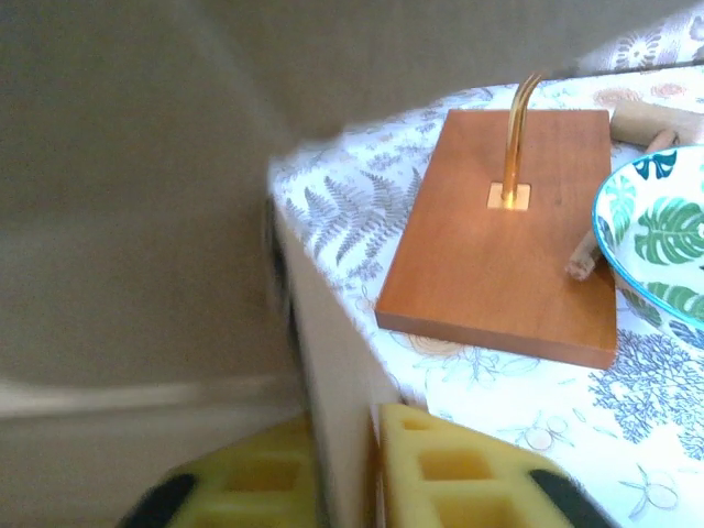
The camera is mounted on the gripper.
The side offset from the fingertips to the leaf-patterned bowl @ (649,206) works out to 6.3 inches to the right.
Along the tool axis, the leaf-patterned bowl @ (649,206) sits beyond the tool tip by 6.0 inches.
